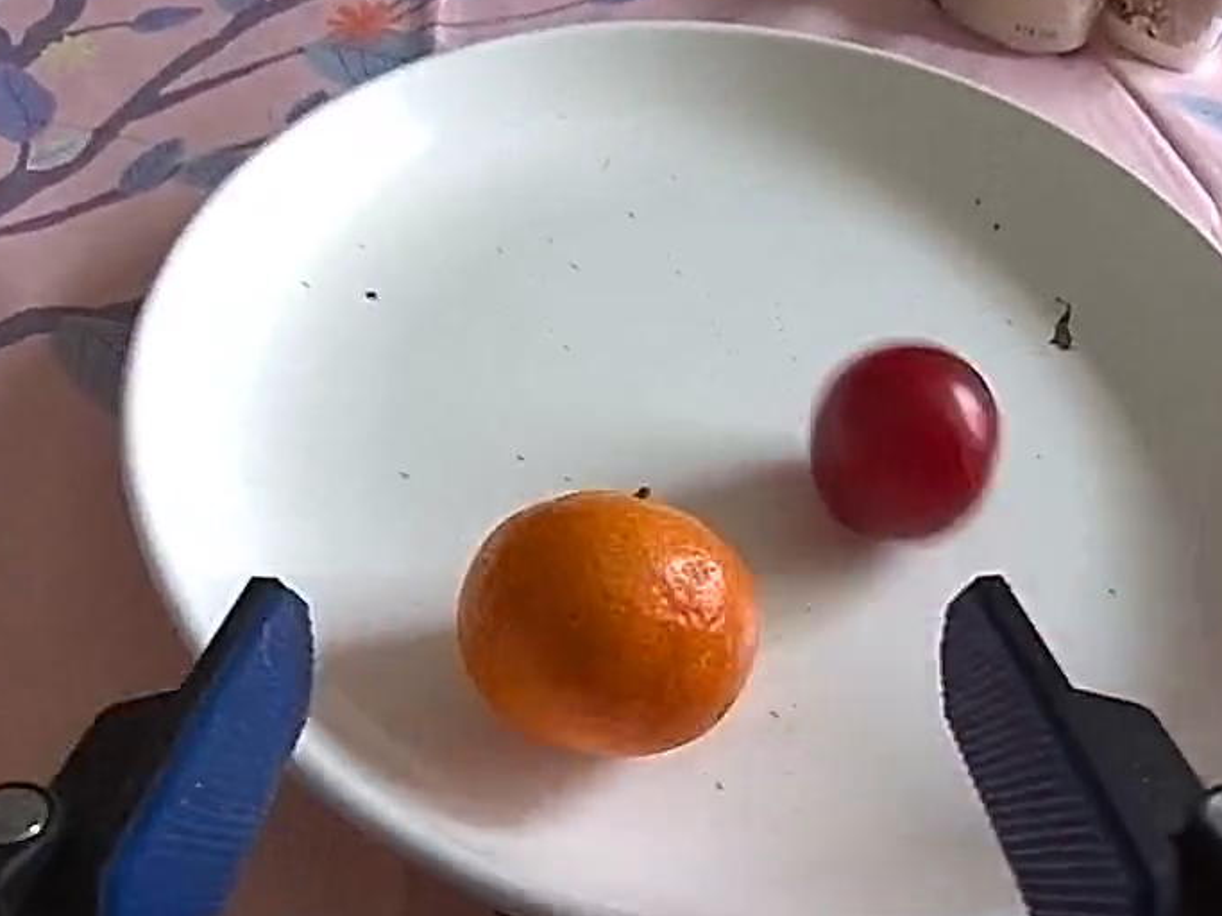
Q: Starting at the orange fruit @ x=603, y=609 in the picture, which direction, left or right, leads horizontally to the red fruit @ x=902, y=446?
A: Right
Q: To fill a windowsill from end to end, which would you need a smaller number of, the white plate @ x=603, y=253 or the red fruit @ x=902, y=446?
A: The white plate
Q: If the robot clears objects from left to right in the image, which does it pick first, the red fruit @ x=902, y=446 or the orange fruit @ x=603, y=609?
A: The orange fruit
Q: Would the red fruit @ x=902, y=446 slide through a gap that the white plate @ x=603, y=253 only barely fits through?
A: Yes
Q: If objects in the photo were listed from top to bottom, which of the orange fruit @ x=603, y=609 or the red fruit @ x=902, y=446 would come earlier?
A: The red fruit
